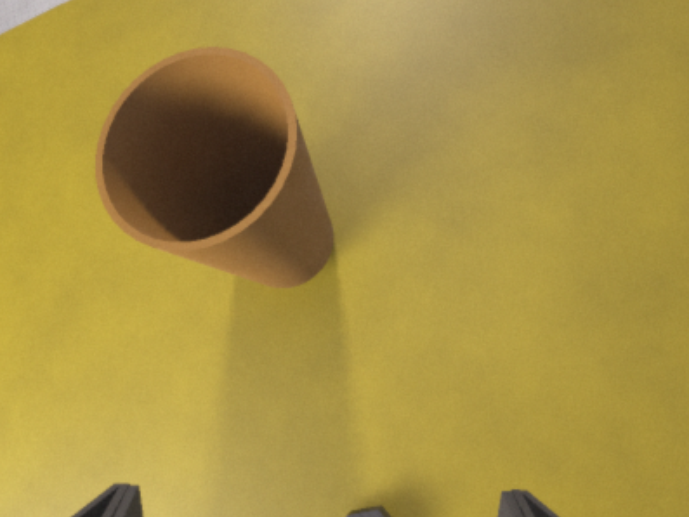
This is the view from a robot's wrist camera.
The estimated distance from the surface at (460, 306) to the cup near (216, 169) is 5.4 in.
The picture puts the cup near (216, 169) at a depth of 10.3 in.
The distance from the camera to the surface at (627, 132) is 11.0 in.
